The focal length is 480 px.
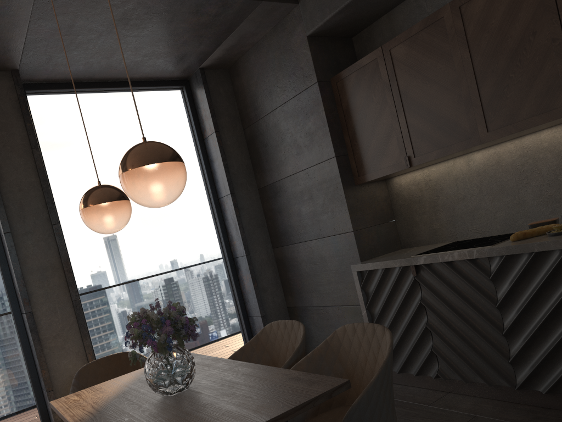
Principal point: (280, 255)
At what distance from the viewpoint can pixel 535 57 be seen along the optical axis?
2.58m

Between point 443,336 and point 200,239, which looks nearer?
point 443,336

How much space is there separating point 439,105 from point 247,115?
2.07 m

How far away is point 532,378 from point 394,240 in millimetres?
1605

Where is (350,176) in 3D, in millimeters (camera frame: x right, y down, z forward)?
(557, -627, 3857)

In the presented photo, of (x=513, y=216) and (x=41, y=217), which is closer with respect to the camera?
(x=513, y=216)

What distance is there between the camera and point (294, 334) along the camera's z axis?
2672mm

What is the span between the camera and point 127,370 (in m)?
3.06

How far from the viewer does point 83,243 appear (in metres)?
4.09

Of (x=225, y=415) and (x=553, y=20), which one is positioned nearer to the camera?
(x=225, y=415)

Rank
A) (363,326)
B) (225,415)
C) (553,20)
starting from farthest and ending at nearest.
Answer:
(553,20) → (363,326) → (225,415)

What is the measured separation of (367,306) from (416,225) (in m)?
0.79

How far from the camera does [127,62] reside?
403 cm

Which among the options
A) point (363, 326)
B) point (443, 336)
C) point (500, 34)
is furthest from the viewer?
point (443, 336)

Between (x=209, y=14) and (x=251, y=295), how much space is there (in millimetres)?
2447

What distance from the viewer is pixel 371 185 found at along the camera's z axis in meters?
3.98

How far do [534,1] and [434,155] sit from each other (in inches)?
39.3

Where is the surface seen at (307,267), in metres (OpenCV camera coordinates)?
(0.24, 0.11, 4.41)

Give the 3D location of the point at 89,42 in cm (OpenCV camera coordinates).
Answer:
(-140, -155, 353)

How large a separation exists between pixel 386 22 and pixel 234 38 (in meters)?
1.25

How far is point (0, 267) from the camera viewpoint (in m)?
3.71

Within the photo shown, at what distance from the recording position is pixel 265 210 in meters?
4.76

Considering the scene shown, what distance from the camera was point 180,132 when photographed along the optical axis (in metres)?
4.68
